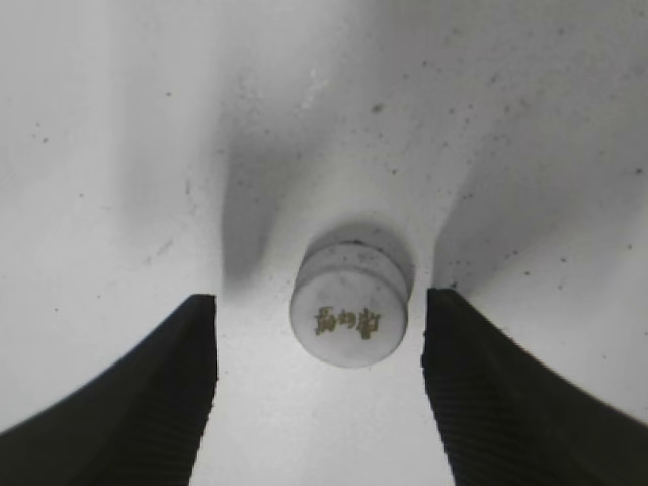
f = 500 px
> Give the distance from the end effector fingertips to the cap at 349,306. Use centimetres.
1.3 cm
